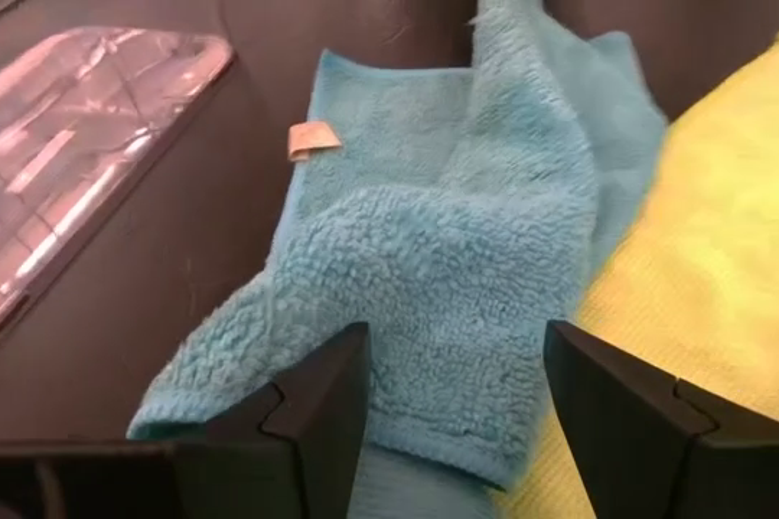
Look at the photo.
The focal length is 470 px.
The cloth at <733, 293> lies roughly 10.4cm from the fingertips.
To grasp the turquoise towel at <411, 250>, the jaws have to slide left.
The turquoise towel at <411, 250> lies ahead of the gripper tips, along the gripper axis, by 3.5cm.
